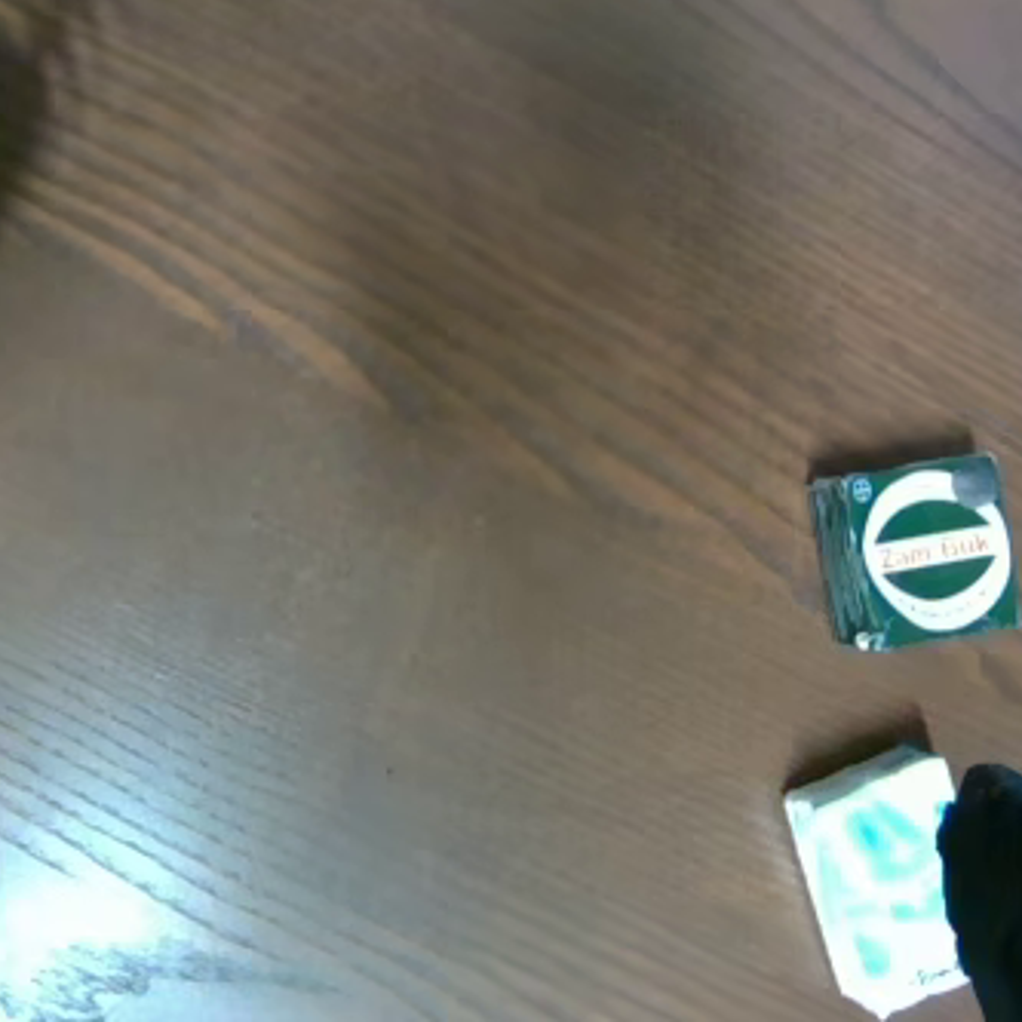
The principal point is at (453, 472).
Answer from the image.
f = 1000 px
> pos of the green packet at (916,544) relative to cam, x right, y down, z forward, in centimetres
(16.0, 2.5, 34.4)
